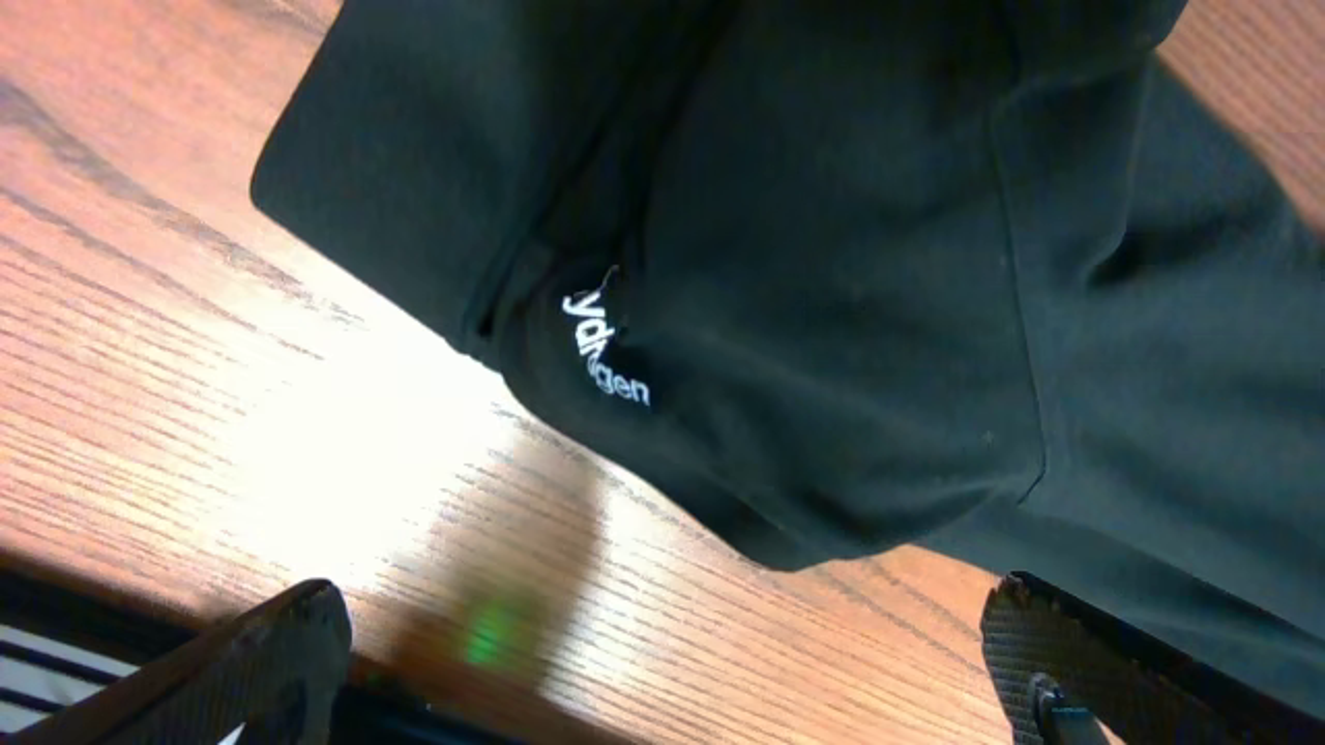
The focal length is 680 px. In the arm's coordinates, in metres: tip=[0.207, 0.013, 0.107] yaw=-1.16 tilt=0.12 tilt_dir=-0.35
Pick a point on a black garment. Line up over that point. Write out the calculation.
Black garment: pixel (945, 332)
Going straight down, the gripper lands at: (632, 350)
Offset right in the image: about 0.094 m
Offset up in the image: about 0.006 m
Image right, in the arm's axes = (cos(yaw), sin(yaw)) = (cos(-1.16), sin(-1.16)) = (0.399, -0.917)
Image up, in the arm's axes = (-sin(yaw), cos(yaw)) = (0.917, 0.399)
Move = offset right * image right + offset up * image up = 0.094 * (0.399, -0.917) + 0.006 * (0.917, 0.399) = (0.043, -0.084) m
New position = tip + move = (0.207, 0.013) + (0.043, -0.084) = (0.250, -0.071) m
Distance to move = sqrt(0.043^2 + (-0.084)^2) = 0.094 m
Already lined up (within 0.02 m)? 0.094 >= 0.02, so no
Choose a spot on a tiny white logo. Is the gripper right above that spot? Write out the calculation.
Tiny white logo: pixel (582, 309)
Going straight down, the gripper lands at: (632, 350)
Offset right in the image: about -0.015 m
Offset up in the image: about 0.013 m
Image right, in the arm's axes = (cos(yaw), sin(yaw)) = (cos(-1.16), sin(-1.16)) = (0.399, -0.917)
Image up, in the arm's axes = (-sin(yaw), cos(yaw)) = (0.917, 0.399)
Move = offset right * image right + offset up * image up = -0.015 * (0.399, -0.917) + 0.013 * (0.917, 0.399) = (0.006, 0.019) m
New position = tip + move = (0.207, 0.013) + (0.006, 0.019) = (0.213, 0.032) m
Distance to move = sqrt(0.006^2 + 0.019^2) = 0.01992 m
Lined up (within 0.02 m)? 0.01992 < 0.02, so yes
